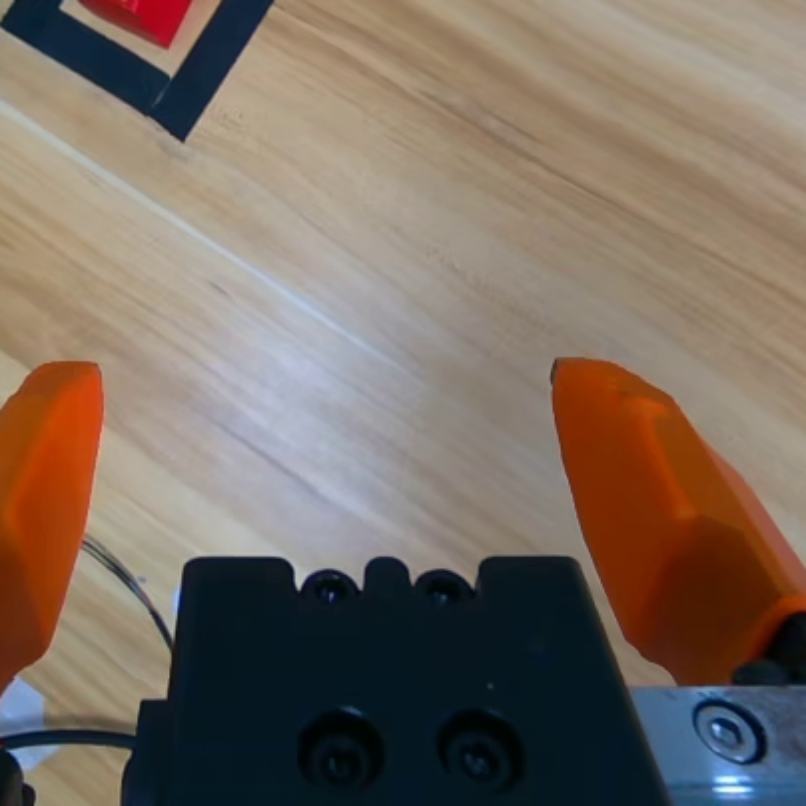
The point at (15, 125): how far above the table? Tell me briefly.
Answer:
Its height is 0 mm.
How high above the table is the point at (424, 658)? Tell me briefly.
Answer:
Its height is 244 mm.
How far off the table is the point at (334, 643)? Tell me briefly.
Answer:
It's 243 mm up.
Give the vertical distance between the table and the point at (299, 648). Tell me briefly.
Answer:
Its height is 245 mm.
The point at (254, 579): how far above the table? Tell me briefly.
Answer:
Its height is 238 mm.
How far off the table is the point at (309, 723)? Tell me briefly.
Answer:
It's 251 mm up.
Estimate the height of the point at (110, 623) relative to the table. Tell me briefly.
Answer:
Its height is 0 mm.
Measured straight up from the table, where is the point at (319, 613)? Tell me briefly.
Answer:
It's 241 mm up.
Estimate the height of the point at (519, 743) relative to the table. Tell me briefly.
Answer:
It's 249 mm up.
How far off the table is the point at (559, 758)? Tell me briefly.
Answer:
Its height is 250 mm.
